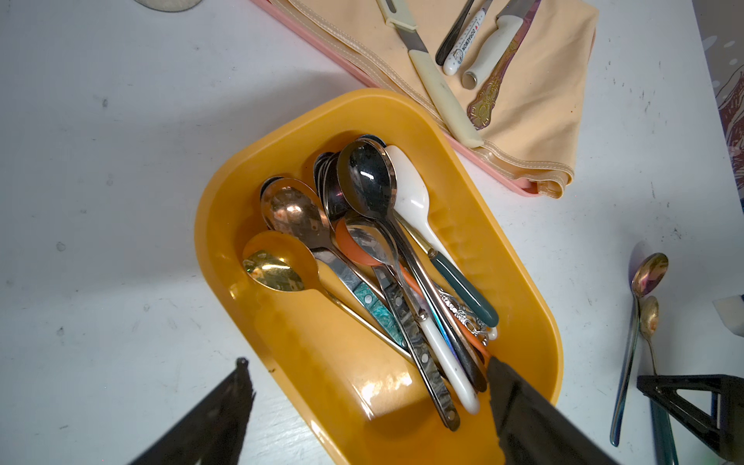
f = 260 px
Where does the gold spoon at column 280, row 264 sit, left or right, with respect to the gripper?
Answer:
Left
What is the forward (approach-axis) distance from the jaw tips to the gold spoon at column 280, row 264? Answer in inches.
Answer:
3 inches
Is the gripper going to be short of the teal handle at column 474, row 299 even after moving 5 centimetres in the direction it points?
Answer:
Yes
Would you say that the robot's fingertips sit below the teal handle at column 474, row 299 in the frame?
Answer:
Yes
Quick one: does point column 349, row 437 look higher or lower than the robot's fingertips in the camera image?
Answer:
Lower
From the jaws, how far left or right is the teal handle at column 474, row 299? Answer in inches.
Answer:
Right by 3 inches
